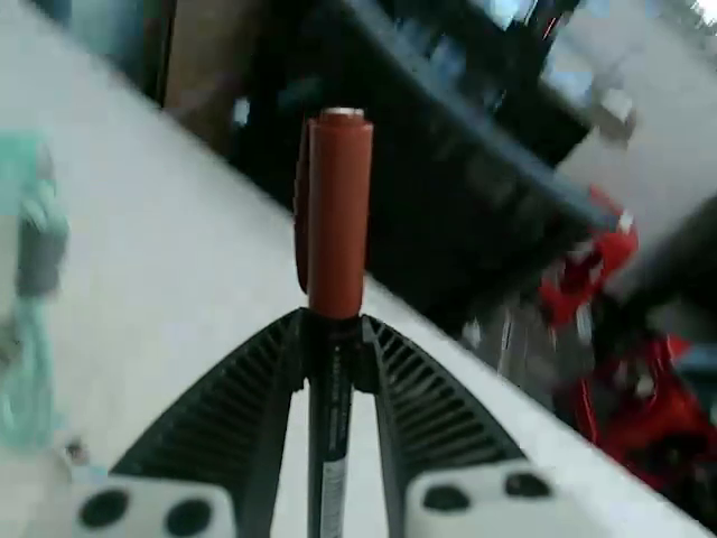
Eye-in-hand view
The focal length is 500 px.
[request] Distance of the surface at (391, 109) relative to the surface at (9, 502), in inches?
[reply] 17.4
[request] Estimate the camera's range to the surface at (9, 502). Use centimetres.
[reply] 28.6
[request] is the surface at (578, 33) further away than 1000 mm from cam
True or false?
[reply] True.
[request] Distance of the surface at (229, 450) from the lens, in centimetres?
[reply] 8.8
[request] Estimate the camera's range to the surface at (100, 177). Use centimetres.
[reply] 44.3
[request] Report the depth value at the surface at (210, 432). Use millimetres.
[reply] 91
